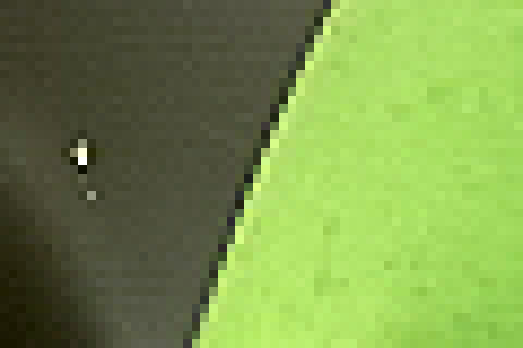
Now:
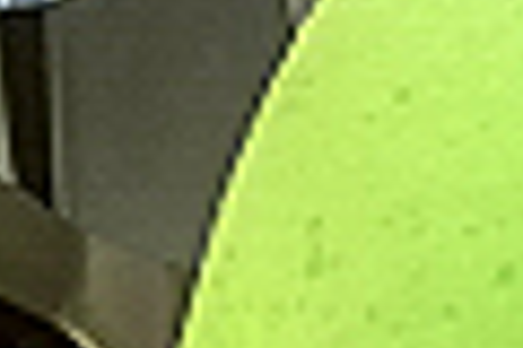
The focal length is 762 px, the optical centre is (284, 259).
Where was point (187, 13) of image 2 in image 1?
out of view
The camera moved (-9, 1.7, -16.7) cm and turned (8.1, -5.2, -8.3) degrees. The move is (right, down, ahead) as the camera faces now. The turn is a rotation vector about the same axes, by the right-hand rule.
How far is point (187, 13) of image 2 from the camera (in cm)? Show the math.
Match in image 1: out of view, so can't triangulate
Estimated depth: about 47.6 cm
